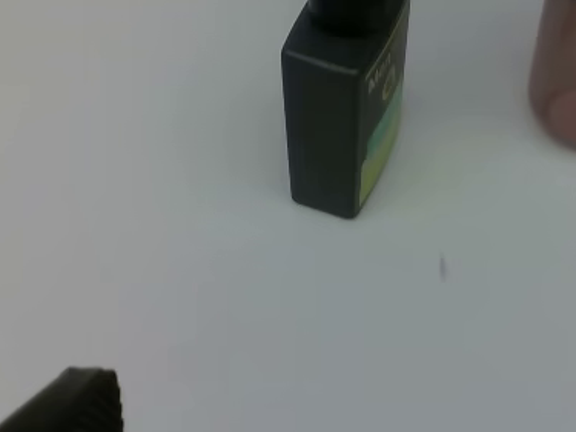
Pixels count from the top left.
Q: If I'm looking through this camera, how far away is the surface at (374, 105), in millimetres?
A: 368
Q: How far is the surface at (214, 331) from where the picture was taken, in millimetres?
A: 395
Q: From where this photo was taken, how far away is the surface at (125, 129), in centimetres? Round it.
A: 46
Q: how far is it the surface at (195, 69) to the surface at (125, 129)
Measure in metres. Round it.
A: 0.05
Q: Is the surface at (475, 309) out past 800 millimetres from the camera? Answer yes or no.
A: No.
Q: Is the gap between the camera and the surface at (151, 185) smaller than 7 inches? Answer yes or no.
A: No.
